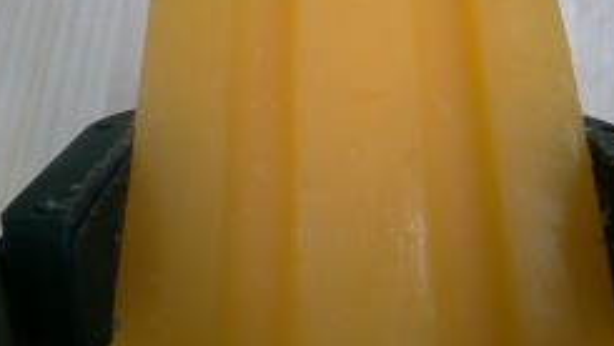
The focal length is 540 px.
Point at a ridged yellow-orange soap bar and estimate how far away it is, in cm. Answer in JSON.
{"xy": [364, 264], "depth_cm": 7.4}
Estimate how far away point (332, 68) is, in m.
0.082
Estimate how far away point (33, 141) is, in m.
0.182
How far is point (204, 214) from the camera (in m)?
0.077
